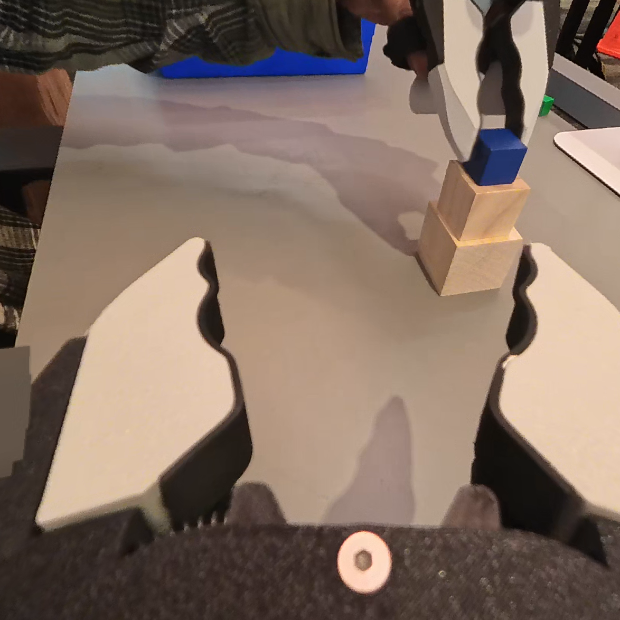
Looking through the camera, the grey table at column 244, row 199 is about 37 cm away.
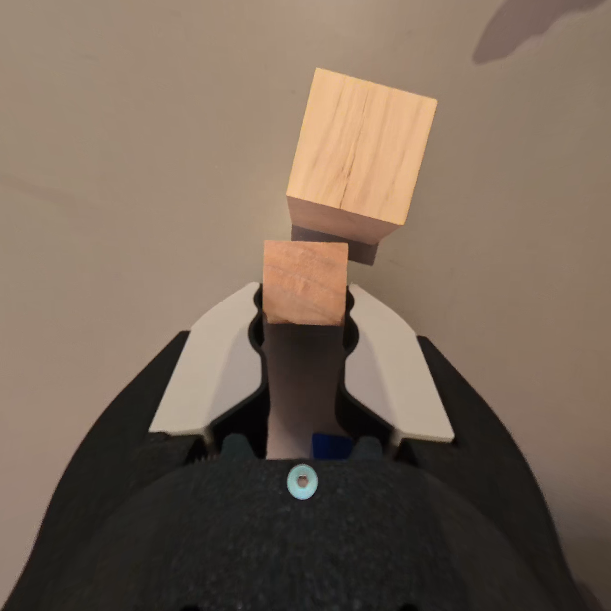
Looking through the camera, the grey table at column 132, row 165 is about 15 cm away.
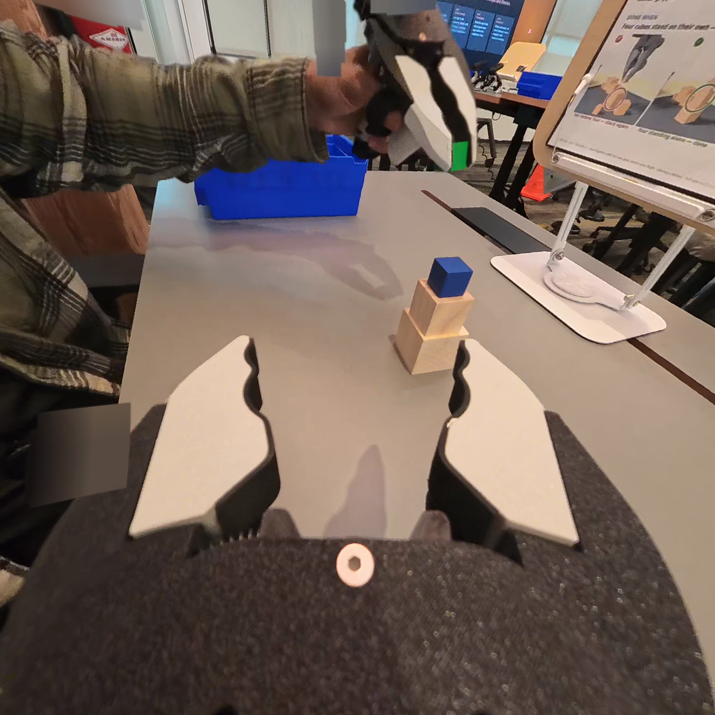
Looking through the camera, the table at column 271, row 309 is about 37 cm away.
